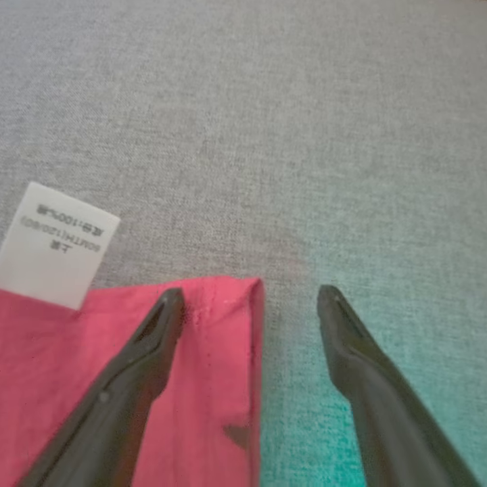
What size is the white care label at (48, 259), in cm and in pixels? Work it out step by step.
Real span: about 3.1 cm
Endpoints: (32, 297), (75, 199)
Apparent span = sqrt((75 - 32)^2 + (297 - 199)^2) = 107 px
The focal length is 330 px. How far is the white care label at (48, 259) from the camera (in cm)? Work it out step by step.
Distance from the camera = focal length * real span / apparent span = 330 * 3.1 / 107 = 9.6 cm
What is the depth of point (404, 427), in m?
0.063
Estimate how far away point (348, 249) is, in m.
0.120
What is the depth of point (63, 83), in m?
0.149
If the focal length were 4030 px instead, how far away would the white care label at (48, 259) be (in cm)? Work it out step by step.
Distance from the camera = focal length * real span / apparent span = 4030 * 3.1 / 107 = 116.8 cm
